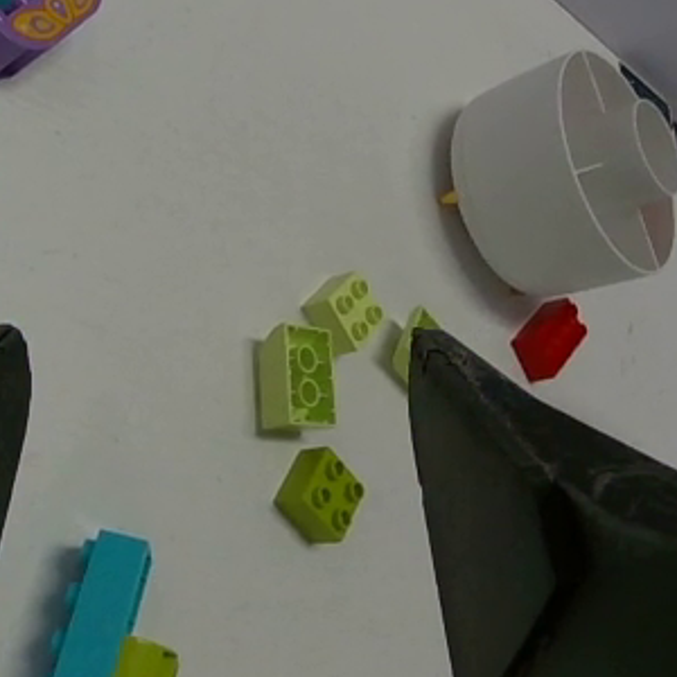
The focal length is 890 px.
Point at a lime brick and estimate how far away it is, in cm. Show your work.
Pixel: (321, 497)
Edge pixels: (292, 468), (349, 525)
Span in pixels = √((349 − 292)² + (525 − 468)²) = 81 px
Physical span ≈ 3.7 cm
Depth = focal length × physical span ÷ span in pixels = 890 × 3.7 ÷ 81 = 40.7 cm
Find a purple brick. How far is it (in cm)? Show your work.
Pixel: (16, 34)
Edge pixels: (18, 1), (51, 47)
Span in pixels = √((51 − 18)² + (47 − 1)²) = 57 px
Physical span ≈ 2.1 cm
Depth = focal length × physical span ÷ span in pixels = 890 × 2.1 ÷ 57 = 32.8 cm
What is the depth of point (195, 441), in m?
0.39
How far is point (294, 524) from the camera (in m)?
0.41
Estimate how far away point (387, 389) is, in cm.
49.0
